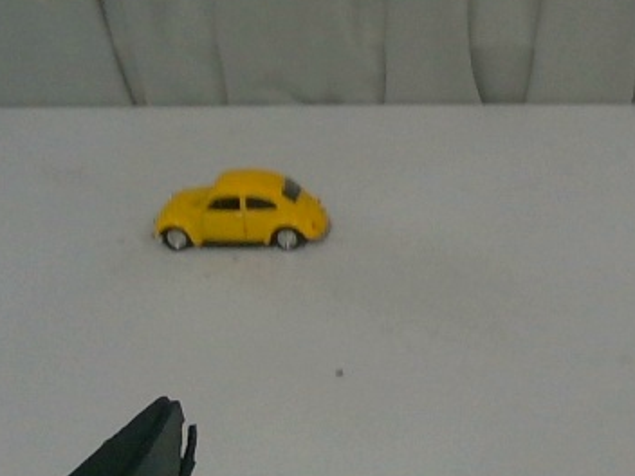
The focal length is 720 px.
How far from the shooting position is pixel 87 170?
2.154 feet

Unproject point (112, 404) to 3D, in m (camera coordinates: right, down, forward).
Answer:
(-0.113, 0.093, 0.410)

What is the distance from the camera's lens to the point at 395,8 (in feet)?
2.045

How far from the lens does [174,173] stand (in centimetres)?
64.3

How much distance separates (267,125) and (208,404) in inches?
14.86

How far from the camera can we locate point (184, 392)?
411mm

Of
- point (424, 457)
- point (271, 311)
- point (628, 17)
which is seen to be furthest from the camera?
point (628, 17)

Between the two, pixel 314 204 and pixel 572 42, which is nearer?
pixel 314 204

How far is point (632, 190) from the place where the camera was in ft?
1.898

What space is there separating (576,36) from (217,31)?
32.1 centimetres

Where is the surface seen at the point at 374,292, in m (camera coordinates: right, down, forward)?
(0.038, 0.036, 0.474)

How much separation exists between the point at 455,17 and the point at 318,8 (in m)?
0.121

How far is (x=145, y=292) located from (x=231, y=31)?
27.5cm

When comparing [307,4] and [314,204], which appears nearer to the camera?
[314,204]

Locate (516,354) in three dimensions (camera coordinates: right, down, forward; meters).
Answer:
(0.117, 0.068, 0.413)

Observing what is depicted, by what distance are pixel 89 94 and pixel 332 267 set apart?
352 millimetres

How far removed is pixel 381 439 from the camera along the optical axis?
0.368 metres

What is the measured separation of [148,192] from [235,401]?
0.865ft

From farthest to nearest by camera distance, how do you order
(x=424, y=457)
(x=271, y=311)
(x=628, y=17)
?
(x=628, y=17) → (x=271, y=311) → (x=424, y=457)

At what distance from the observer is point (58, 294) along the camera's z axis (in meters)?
0.495

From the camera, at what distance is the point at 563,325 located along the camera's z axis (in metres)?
0.431

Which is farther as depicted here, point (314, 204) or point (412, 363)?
point (314, 204)

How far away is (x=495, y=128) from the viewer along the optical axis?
27.14 inches
